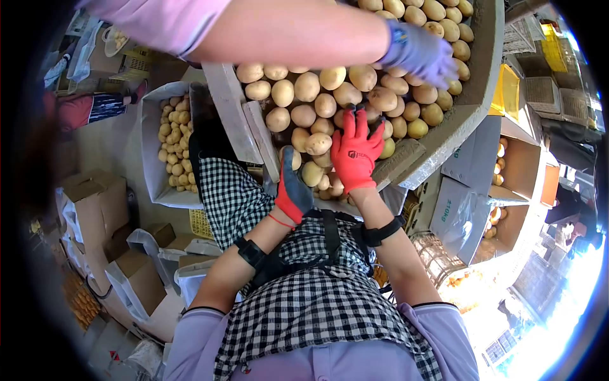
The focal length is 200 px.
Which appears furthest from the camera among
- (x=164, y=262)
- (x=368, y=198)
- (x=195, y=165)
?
(x=164, y=262)

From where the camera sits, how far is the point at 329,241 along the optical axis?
402mm

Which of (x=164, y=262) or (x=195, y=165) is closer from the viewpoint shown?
(x=195, y=165)

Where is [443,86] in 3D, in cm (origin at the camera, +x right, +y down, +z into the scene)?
(20.9, -15.6, 23.6)

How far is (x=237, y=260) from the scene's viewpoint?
31.5 centimetres

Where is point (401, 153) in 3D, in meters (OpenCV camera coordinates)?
(0.192, -0.065, 0.395)

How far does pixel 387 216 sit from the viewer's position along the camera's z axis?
350mm

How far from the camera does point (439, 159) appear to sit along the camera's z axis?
0.335 meters

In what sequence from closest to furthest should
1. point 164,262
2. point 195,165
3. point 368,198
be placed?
point 368,198 → point 195,165 → point 164,262

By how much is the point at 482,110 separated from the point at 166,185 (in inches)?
45.29

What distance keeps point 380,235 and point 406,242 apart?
0.053 m

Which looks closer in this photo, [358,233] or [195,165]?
[358,233]

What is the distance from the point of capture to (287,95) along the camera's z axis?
0.346 metres

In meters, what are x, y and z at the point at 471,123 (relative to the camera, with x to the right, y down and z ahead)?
(0.327, -0.125, 0.294)

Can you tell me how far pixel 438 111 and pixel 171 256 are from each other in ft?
5.386

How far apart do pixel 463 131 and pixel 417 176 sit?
0.475ft

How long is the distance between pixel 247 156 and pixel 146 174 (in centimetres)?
64.2

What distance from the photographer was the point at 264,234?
343mm

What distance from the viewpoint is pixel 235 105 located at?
0.278m

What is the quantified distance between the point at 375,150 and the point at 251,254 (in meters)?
0.306

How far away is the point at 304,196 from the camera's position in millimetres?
397

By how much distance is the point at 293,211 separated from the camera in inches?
14.64
